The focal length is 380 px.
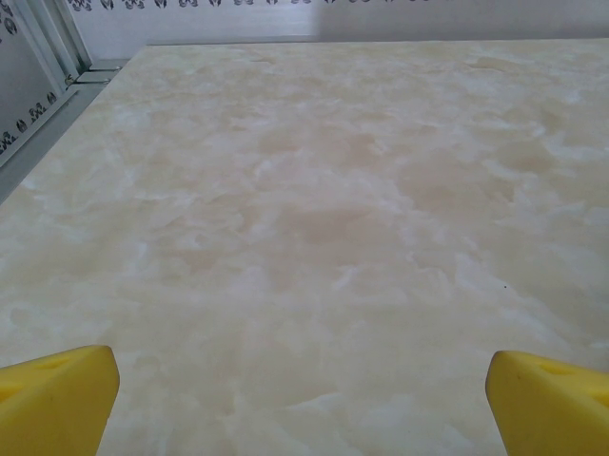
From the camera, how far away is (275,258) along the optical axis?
204 millimetres

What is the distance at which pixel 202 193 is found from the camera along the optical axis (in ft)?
0.800

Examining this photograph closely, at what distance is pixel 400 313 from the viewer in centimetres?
17.7

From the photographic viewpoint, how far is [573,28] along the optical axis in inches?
14.88

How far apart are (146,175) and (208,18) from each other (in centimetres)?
24.1

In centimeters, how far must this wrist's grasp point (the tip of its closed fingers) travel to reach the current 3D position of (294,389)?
7.1

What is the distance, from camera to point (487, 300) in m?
0.180

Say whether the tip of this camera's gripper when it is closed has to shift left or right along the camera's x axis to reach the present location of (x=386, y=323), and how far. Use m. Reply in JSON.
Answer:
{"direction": "right", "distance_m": 0.041}

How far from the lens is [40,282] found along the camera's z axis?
20.1 cm

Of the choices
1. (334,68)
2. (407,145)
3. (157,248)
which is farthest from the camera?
(334,68)

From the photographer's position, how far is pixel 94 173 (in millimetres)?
266

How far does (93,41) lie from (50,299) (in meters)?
0.365

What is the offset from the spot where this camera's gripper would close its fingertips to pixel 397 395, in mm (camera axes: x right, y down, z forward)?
(40, 33, 59)

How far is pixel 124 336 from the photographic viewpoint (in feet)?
0.581

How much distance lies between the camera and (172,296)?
19.1 centimetres

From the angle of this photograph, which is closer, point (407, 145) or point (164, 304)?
point (164, 304)

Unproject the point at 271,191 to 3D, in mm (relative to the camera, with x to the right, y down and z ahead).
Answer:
(-17, -26, 242)

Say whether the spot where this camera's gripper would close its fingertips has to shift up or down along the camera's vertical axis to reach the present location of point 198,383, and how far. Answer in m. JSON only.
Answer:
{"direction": "down", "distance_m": 0.031}

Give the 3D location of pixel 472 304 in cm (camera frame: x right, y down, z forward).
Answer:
(8.4, 3.5, 17.9)

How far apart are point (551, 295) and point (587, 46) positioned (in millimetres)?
319

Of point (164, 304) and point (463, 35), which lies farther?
point (463, 35)

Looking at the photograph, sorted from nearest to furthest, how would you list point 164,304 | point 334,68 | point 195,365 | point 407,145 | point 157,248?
point 195,365, point 164,304, point 157,248, point 407,145, point 334,68

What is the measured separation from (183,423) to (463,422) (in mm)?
111

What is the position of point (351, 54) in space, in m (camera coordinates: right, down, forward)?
(0.054, -0.178, 0.375)

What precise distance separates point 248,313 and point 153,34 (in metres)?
0.380

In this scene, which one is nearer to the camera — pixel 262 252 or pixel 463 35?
pixel 262 252

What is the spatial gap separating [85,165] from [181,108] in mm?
93
